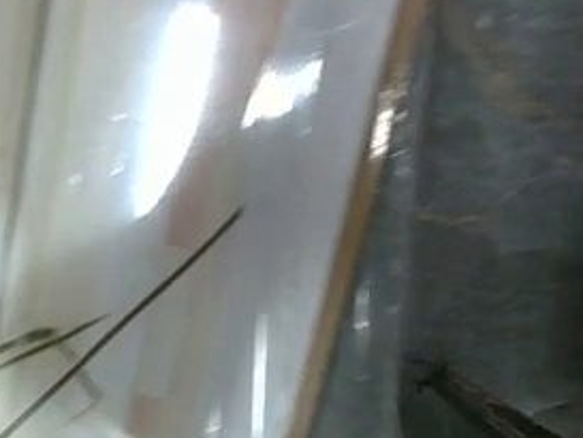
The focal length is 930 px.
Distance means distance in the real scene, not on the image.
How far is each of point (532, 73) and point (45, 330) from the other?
0.302 feet

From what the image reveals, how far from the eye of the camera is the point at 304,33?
0.487ft

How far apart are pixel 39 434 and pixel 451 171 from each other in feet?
0.289

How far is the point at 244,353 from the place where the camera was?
159 millimetres

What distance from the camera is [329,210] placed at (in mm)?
153

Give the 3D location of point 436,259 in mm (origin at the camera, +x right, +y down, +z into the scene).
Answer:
(23, 7, 152)

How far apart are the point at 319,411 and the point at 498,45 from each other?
0.066m

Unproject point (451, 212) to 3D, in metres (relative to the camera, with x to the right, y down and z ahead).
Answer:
(0.025, -0.001, 0.150)

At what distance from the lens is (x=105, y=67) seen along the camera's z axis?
0.153m

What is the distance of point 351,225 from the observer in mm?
153

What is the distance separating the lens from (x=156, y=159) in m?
0.155

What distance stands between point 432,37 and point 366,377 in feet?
0.183

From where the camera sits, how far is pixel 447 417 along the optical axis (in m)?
0.129

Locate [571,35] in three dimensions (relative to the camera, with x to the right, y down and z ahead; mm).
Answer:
(40, -27, 143)

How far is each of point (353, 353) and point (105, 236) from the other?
0.154 ft

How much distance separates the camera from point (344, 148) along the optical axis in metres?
0.151

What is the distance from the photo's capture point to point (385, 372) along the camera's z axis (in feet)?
0.512

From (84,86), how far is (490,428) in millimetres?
86
